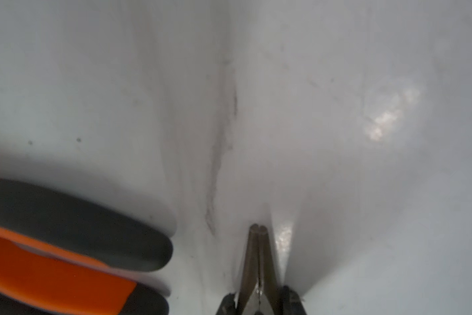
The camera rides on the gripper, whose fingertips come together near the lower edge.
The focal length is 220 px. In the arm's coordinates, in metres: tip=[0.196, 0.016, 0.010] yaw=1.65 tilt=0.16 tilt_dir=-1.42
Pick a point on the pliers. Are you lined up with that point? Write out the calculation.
Pliers: at (254, 310)
Where the gripper would land: (261, 306)
Error right in the picture ≈ 0.000 m
Error up in the picture ≈ 0.016 m
Picture right, in the arm's axes = (cos(yaw), sin(yaw)) = (cos(1.65), sin(1.65)) = (-0.079, 0.997)
Picture up, in the arm's axes = (-sin(yaw), cos(yaw)) = (-0.997, -0.079)
Move = error right × picture right + error up × picture up = 0.000 × (-0.079, 0.997) + 0.016 × (-0.997, -0.079) = (-0.016, -0.001) m
New position = tip + move = (0.196, 0.016) + (-0.016, -0.001) = (0.180, 0.015) m
Distance to move = √((-0.016)² + (-0.001)²) = 0.016 m
Lined up (within 0.02 m)? 0.016 < 0.02, so yes
